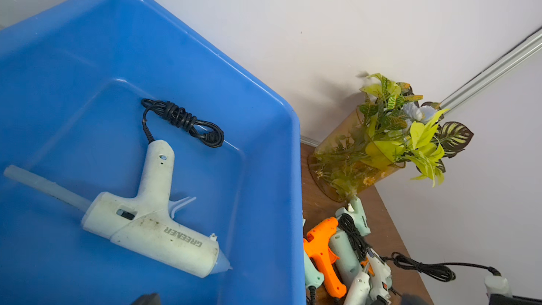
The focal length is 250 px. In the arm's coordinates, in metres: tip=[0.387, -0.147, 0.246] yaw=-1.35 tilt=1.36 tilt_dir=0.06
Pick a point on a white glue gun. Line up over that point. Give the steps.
White glue gun: at (135, 221)
Going straight down, the gripper lands: below the picture
Gap right in the picture ≈ -0.046 m
Gap up in the picture ≈ 0.110 m
Picture right, in the arm's axes = (cos(yaw), sin(yaw)) = (cos(-1.35), sin(-1.35)) = (0.219, -0.976)
Picture up, in the arm's axes = (-sin(yaw), cos(yaw)) = (0.976, 0.219)
Move = gap right * picture right + gap up * picture up = -0.046 * (0.219, -0.976) + 0.110 * (0.976, 0.219) = (0.097, 0.069) m
Goal = tip + move = (0.387, -0.147) + (0.097, 0.069) = (0.484, -0.078) m
Length of the move = sqrt(0.097^2 + 0.069^2) = 0.119 m
Lined up already (within 0.02 m)? 0.119 >= 0.02, so no
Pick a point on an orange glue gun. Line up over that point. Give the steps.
Orange glue gun: at (317, 249)
Going straight down, the gripper lands: below the picture
Gap right in the picture ≈ 0.236 m
Gap up in the picture ≈ 0.183 m
Picture right, in the arm's axes = (cos(yaw), sin(yaw)) = (cos(-1.35), sin(-1.35)) = (0.219, -0.976)
Picture up, in the arm's axes = (-sin(yaw), cos(yaw)) = (0.976, 0.219)
Move = gap right * picture right + gap up * picture up = 0.236 * (0.219, -0.976) + 0.183 * (0.976, 0.219) = (0.230, -0.190) m
Goal = tip + move = (0.387, -0.147) + (0.230, -0.190) = (0.617, -0.337) m
Length of the move = sqrt(0.230^2 + (-0.190)^2) = 0.298 m
Lined up already (within 0.02 m)? 0.298 >= 0.02, so no
